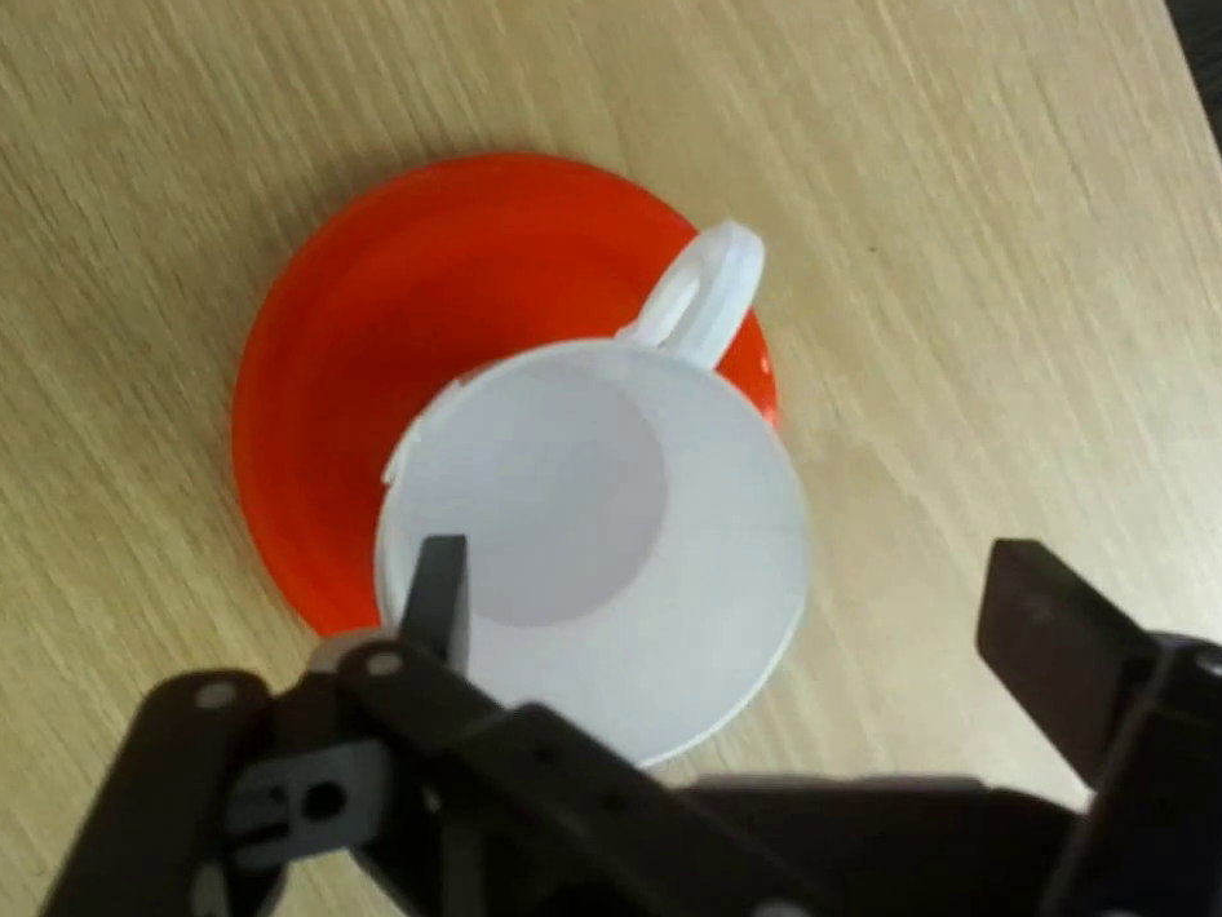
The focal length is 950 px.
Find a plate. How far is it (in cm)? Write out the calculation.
Location: (451, 266)
Endpoints: (252, 539), (568, 160)
Size in pixels = √((568 − 252)² + (539 − 160)²) = 493 px
Physical size ≈ 11.4 cm
Depth = focal length × physical size ÷ size in pixels = 950 × 11.4 ÷ 493 = 22.0 cm
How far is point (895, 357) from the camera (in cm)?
24.8
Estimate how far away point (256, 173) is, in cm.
21.4
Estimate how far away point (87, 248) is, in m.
0.210
